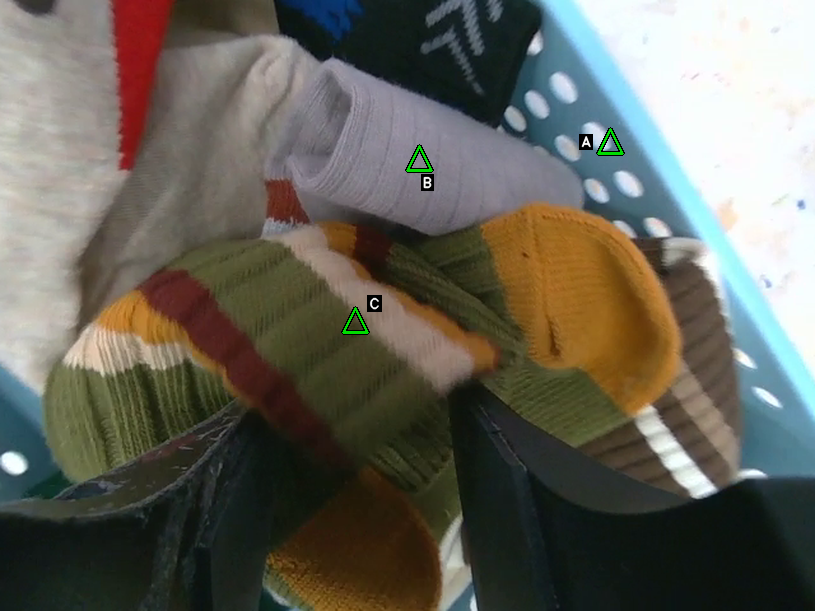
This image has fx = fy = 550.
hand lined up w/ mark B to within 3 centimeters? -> No.
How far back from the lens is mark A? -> Around 13.5 centimeters.
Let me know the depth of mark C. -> Around 11.0 centimeters.
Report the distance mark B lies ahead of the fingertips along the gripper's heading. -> Around 1.7 centimeters.
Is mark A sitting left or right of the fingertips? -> Right.
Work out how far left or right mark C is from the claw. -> 0.2 centimeters left.
